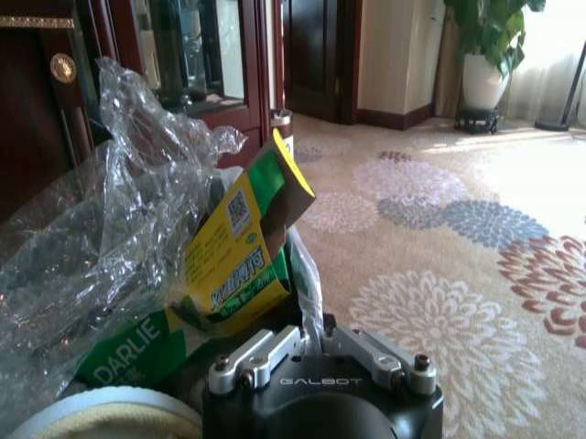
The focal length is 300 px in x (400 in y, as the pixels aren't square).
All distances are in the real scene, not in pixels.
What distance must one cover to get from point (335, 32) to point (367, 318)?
208.6 centimetres

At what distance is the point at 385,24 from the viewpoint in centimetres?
227.3

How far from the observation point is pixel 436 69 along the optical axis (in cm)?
261.6

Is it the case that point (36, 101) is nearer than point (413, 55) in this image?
Yes

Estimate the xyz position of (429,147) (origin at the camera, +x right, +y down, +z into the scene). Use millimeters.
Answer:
(903, -391, 1984)

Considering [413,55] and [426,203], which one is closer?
[426,203]

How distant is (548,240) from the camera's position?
105.8cm

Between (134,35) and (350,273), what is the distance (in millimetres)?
806

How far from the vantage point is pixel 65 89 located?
627 mm

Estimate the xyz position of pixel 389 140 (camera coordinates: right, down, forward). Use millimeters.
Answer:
(683, -462, 2146)

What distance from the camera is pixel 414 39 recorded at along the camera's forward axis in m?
2.229

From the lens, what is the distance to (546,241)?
1058mm

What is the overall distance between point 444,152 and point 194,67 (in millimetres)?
1572

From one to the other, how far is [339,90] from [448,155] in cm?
103.4

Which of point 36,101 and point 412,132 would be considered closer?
point 36,101

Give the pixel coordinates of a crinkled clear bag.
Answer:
(100, 209)

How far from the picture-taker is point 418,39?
7.451 feet

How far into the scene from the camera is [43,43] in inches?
23.21
